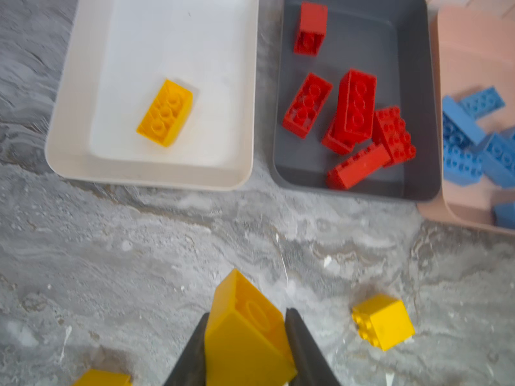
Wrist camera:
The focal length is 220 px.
If the hand sits mid-frame, which side of it, left or right, has less room to spare because of the sloped yellow lego at (x=168, y=113)?
=> Left.
Which way should the camera turn, right or left, for the sloped yellow lego at (x=168, y=113) to still be visible after whatever is at the centre of the current view has left the frame?
=> Left.
